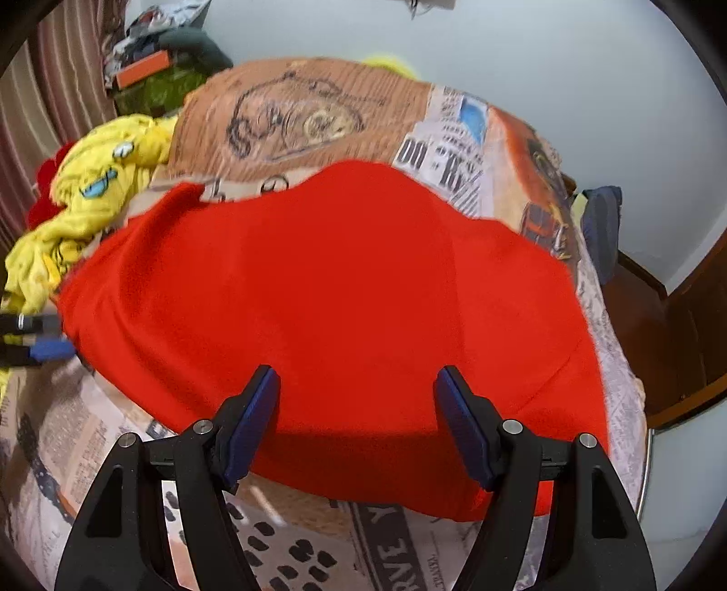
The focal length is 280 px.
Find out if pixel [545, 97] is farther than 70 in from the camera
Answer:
no
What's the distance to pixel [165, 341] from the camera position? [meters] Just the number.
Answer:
0.137
